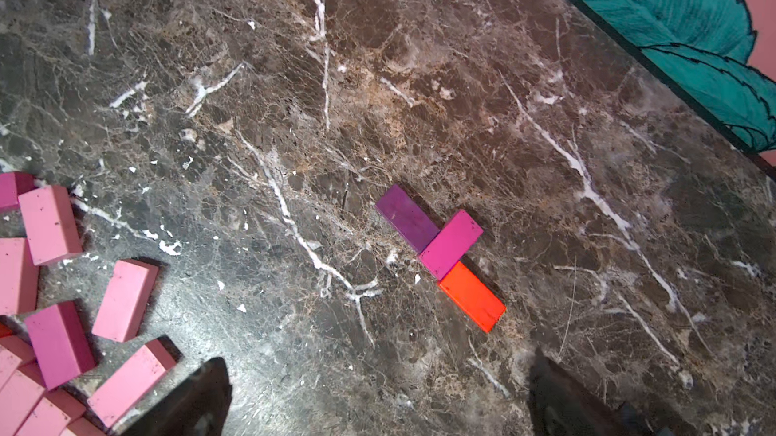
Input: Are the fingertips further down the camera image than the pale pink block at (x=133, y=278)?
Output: yes
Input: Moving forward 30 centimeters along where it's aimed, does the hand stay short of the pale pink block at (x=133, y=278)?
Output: no
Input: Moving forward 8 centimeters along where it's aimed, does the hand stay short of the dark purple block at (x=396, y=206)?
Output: yes
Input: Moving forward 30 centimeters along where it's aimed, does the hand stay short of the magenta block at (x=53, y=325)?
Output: no
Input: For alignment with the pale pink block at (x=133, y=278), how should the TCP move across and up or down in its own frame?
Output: left 21.3 centimeters, down 8.4 centimeters
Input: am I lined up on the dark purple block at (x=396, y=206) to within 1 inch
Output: no
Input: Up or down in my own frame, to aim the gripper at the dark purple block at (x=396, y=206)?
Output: down
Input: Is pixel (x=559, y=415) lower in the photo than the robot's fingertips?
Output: yes
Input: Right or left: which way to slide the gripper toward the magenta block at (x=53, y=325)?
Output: left
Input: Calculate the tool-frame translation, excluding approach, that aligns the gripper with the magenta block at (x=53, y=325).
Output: left 27.6 centimeters, down 11.3 centimeters
